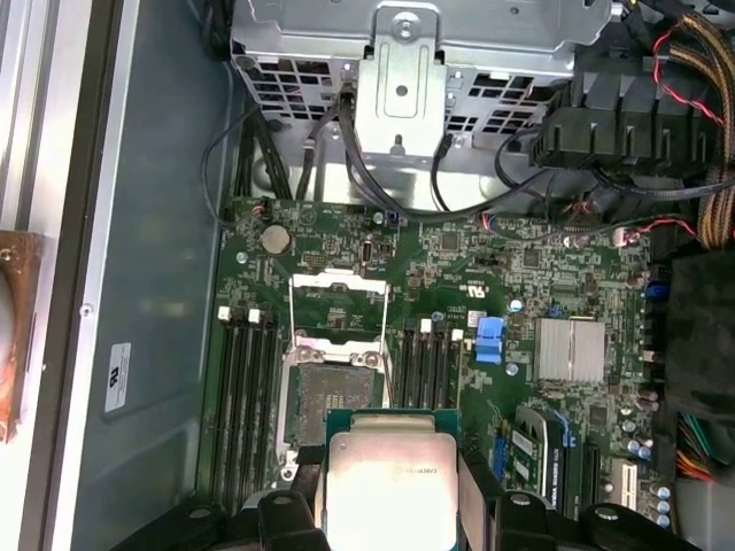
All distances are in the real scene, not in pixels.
(1) What is the Euclidean distance between point [485, 98] and point [84, 191]?
Solution: 9.0 inches
(2) How far away from the viewer does point [195, 417] sit?
Solution: 12.1 inches
(3) What's the z-distance of point [163, 144] from the camera?
Solution: 8.9 inches
